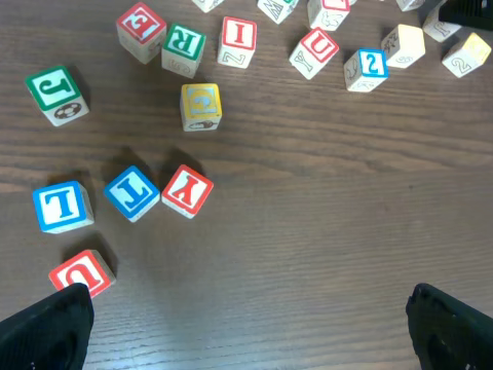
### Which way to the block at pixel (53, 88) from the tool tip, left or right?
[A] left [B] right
A

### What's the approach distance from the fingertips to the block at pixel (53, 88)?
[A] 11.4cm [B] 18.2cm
B

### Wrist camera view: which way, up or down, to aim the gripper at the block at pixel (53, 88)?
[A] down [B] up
B

